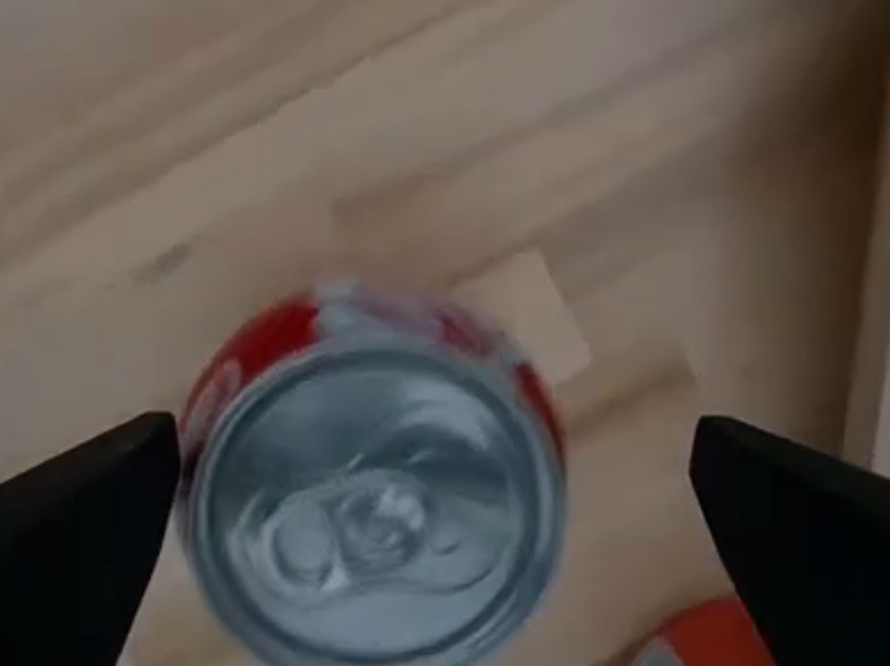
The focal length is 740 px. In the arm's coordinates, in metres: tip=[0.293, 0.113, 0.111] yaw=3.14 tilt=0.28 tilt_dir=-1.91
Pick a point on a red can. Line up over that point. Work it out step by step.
Red can: pixel (377, 493)
Where the gripper would land: (442, 452)
Error right in the picture ~ -0.010 m
Error up in the picture ~ -0.005 m
Picture right, in the arm's axes = (cos(yaw), sin(yaw)) = (cos(3.14), sin(3.14)) = (-1.000, 0.002)
Picture up, in the arm's axes = (-sin(yaw), cos(yaw)) = (-0.002, -1.000)
Move = error right * picture right + error up * picture up = -0.010 * (-1.000, 0.002) + (-0.005) * (-0.002, -1.000) = (0.010, 0.005) m
New position = tip + move = (0.293, 0.113) + (0.010, 0.005) = (0.303, 0.118) m
Distance to move = sqrt(0.010**2 + 0.005**2) = 0.011 m
Already lined up (within 0.02 m)? 0.011 < 0.02, so yes
